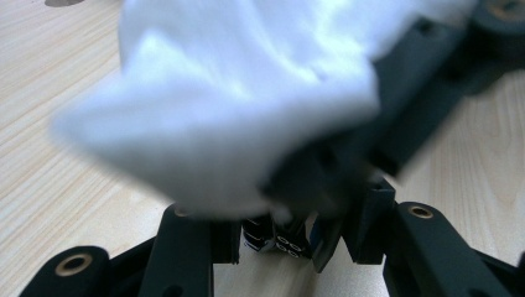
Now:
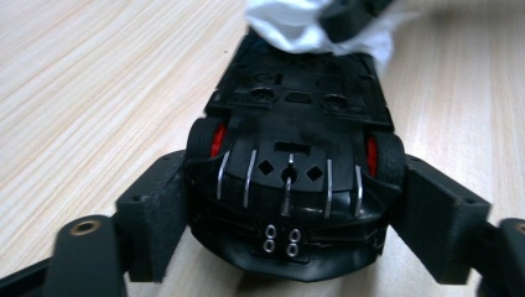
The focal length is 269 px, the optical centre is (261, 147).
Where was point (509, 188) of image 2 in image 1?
hidden
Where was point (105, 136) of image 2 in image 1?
[82, 169]
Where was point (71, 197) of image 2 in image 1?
[41, 225]
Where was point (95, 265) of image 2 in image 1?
on the gripper
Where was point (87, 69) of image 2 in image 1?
[74, 108]
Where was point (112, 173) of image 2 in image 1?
[83, 204]
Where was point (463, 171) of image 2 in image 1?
hidden
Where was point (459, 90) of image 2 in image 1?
hidden
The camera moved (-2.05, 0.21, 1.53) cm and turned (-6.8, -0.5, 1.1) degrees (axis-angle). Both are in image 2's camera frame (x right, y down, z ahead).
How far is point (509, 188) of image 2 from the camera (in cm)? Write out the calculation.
Same point in image 1: hidden, so can't triangulate
Depth ≈ 11.9 cm
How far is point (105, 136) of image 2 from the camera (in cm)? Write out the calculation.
Same point in image 1: (82, 169)
Lens distortion: small
With the camera's turn undone = (82, 169) rotated by (6.8, 0.5, -1.1) degrees = (86, 140)
Shift in x = 86 - 105 = -19 px
Pixels from centre = 86 - 261 = -175 px
Depth = (focal length × move right - pixels from centre × move ahead) / shift = (269 × (-2.05) - (-175) × 1.53) / (-19) = (-551.45 - (-267.75)) / (-19) = -283.7 / (-19) = 14.9 cm
